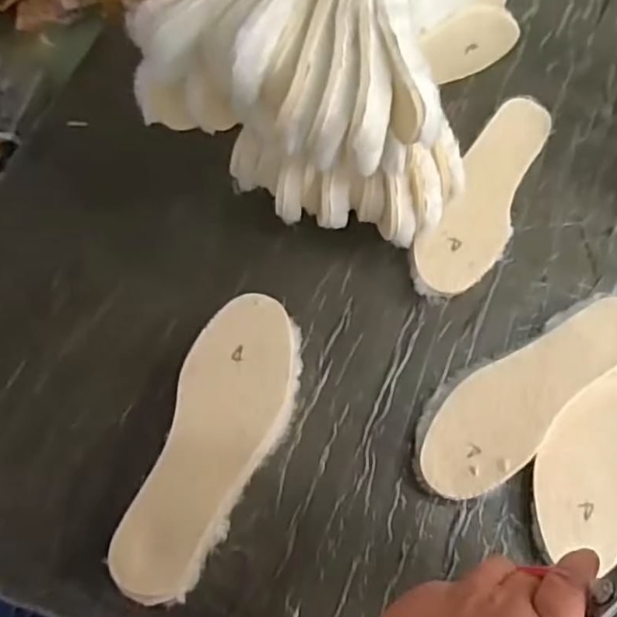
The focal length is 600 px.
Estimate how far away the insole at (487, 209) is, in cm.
64.7
